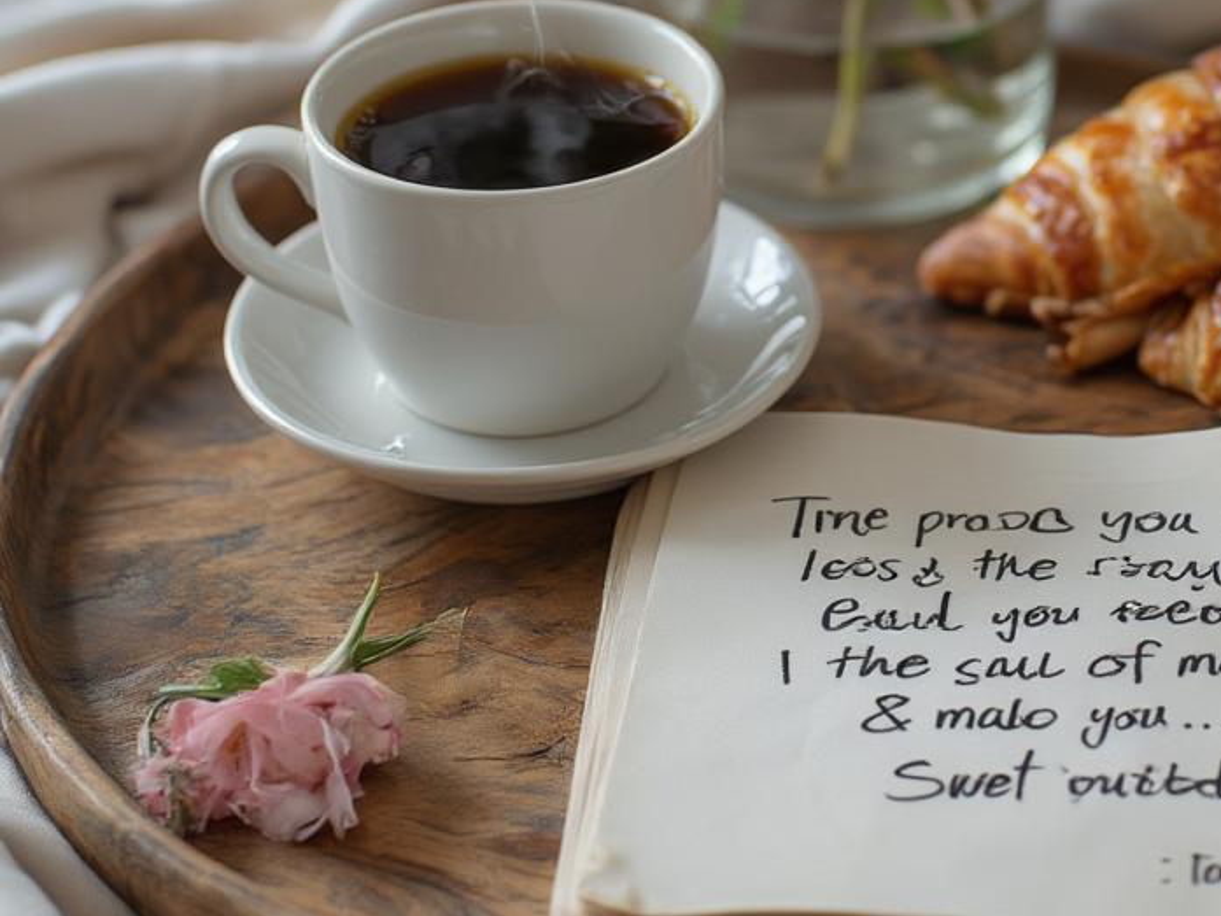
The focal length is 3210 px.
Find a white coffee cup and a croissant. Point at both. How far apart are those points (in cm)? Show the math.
White coffee cup: at (494, 253), depth ~ 68.6 cm
Croissant: at (1213, 195), depth ~ 76.7 cm
Gap across the image ~ 16.3 cm
Depth gap = 76.7 - 68.6 = 8.1 cm
Straight-line distance = sqrt(gap across the image**2 + depth gap**2) = sqrt(16.3**2 + 8.1**2) = 18.2 cm
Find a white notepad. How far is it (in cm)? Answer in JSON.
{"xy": [1076, 708], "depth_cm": 65.3}
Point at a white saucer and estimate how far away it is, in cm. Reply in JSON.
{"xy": [531, 468], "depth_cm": 70.4}
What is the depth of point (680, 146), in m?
0.698
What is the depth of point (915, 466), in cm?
72.6
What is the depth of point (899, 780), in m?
0.635
